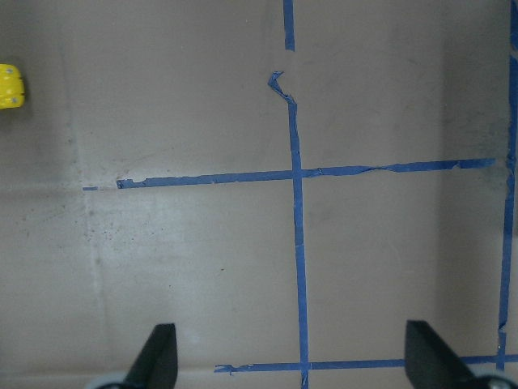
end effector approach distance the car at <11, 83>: 263mm
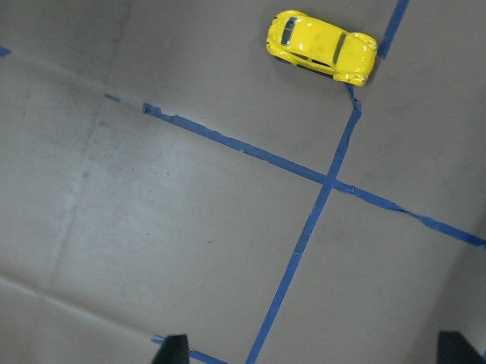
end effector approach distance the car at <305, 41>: 232mm
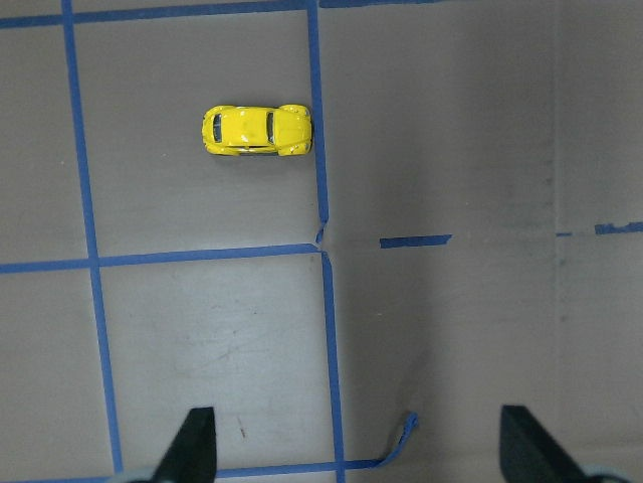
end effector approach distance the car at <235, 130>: 288mm
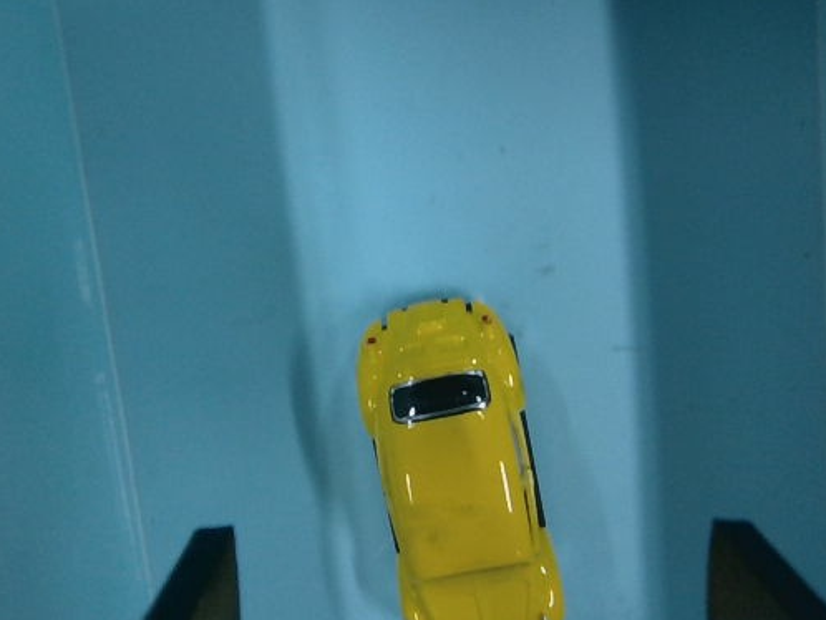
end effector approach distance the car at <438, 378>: 49mm
